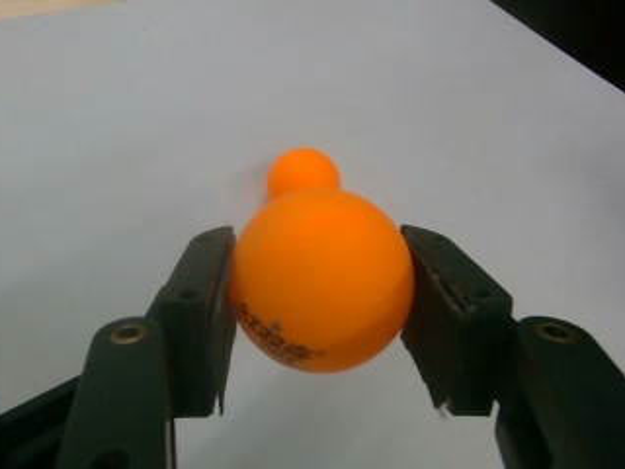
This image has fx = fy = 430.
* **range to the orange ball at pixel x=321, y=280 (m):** 0.068
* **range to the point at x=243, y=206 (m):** 0.236
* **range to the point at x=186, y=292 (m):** 0.071
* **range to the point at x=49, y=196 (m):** 0.200
